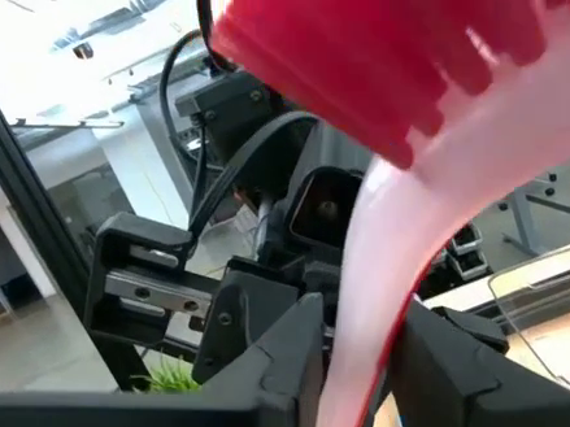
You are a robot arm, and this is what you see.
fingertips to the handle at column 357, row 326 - 2.2 cm
